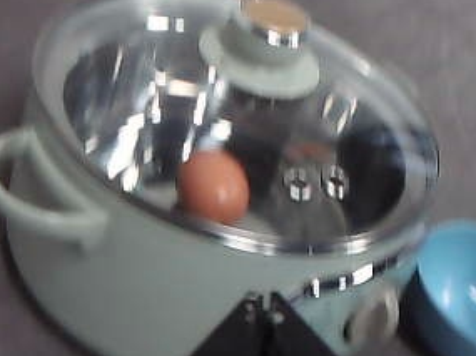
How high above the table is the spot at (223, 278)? ~0.114 metres.
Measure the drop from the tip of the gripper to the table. ~0.274 metres.
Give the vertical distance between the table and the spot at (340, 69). ~0.128 metres.
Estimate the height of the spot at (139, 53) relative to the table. ~0.112 metres.
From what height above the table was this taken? ~0.374 metres.
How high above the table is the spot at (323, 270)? ~0.124 metres.
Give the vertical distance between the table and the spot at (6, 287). ~0.000 metres.
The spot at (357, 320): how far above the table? ~0.090 metres.
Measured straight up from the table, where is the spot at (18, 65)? ~0.000 metres.
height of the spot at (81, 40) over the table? ~0.129 metres.
